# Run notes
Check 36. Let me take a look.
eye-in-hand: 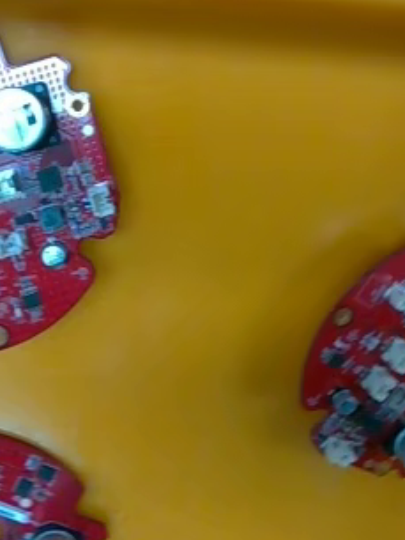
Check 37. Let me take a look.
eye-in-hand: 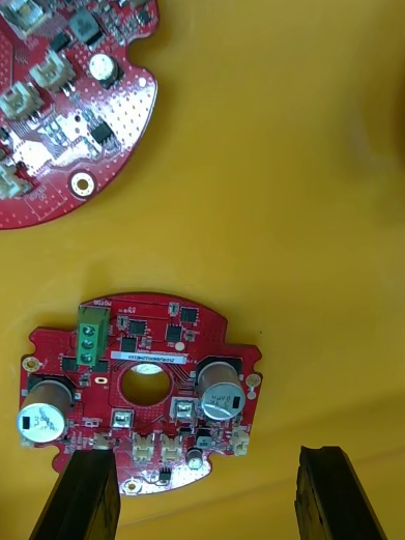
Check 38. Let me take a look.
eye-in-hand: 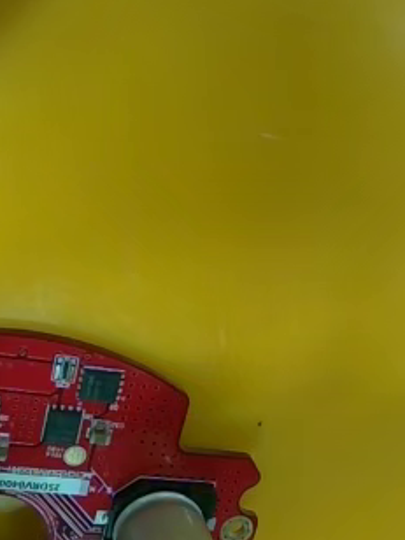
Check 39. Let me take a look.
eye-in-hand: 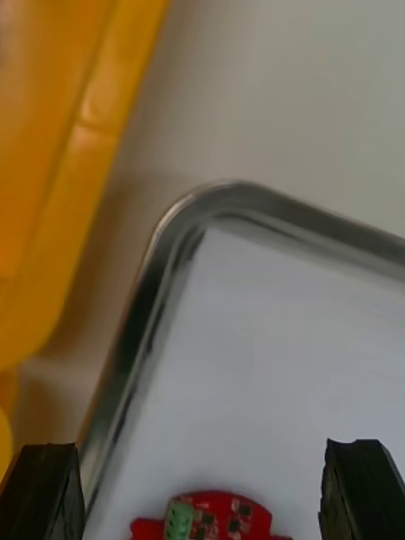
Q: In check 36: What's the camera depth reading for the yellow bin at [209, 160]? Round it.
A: 20 cm, roughly.
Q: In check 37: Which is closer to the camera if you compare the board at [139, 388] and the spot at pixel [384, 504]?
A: Should be the board at [139, 388].
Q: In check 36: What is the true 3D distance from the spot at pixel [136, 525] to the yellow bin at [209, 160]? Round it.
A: 14 cm
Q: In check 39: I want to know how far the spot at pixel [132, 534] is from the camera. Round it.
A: Its depth is about 28 cm.
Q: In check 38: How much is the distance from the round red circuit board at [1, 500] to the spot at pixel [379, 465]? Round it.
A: Best guess: 7 cm.
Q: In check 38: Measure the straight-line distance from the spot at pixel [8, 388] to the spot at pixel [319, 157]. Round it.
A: ~6 cm
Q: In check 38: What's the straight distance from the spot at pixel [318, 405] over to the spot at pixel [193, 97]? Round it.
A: Approximately 6 cm.
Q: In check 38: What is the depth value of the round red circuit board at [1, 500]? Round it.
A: 12 cm, roughly.
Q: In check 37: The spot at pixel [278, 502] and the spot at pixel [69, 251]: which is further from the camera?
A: It would be the spot at pixel [278, 502].
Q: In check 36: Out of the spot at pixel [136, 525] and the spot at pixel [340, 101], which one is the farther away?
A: The spot at pixel [136, 525] is more distant.
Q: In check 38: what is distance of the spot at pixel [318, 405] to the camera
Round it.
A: 12 cm from the camera.
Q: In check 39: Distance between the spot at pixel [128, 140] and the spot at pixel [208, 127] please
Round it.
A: 4 cm or so.
